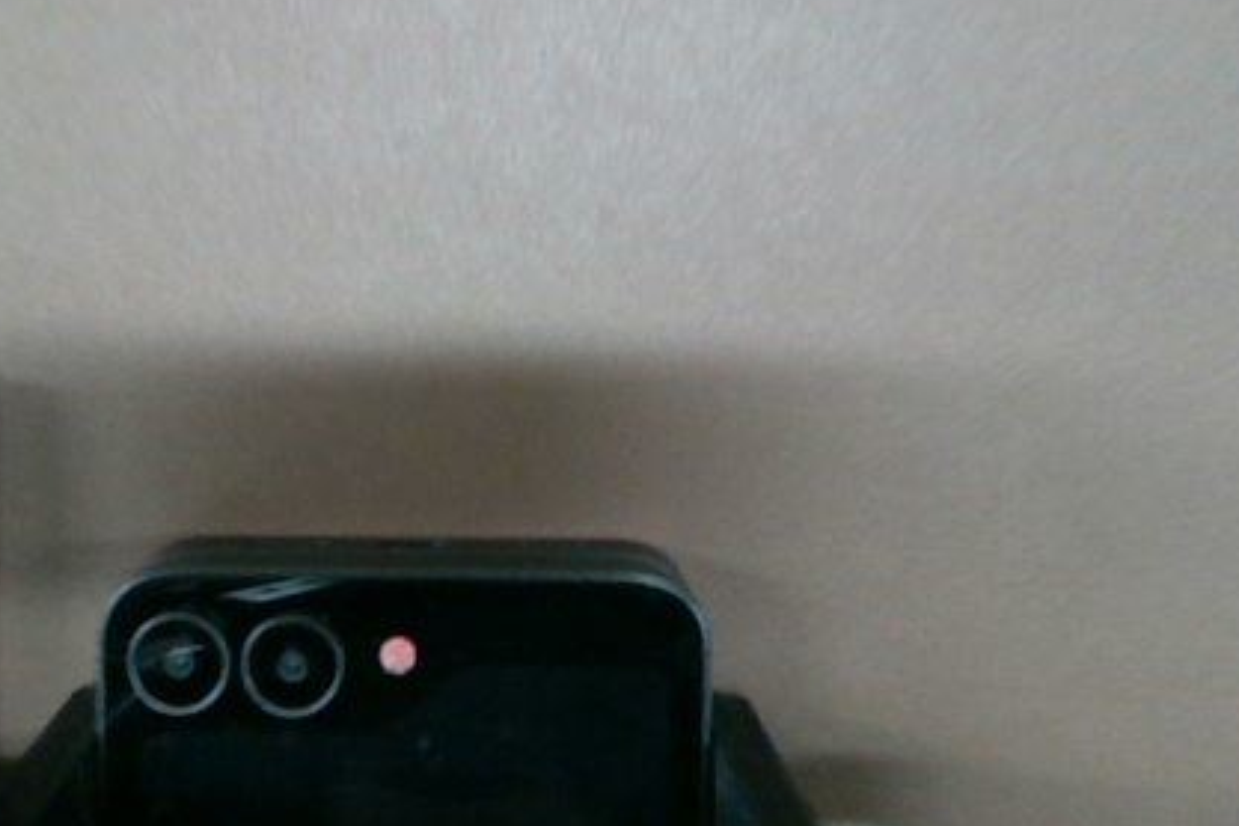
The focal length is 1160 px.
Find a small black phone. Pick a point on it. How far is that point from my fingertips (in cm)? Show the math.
Where the fingertips would meet: at (412, 733), depth ~ 16.4 cm
Small black phone: at (405, 768), depth ~ 13.0 cm
Ahead = object depth - fingertip depth = 13.0 - 16.4 = -3.4 cm
Right of the fingertips ~ 0.1 cm
Down from the fingertips ~ -0.9 cm
Straight-line distance = sqrt(ahead**2 + right**2 + down**2) = sqrt((-3.4)**2 + 0.1**2 + (-0.9)**2) = 3.5 cm
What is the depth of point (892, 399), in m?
0.141
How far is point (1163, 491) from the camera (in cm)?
14.1
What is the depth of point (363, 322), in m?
0.143
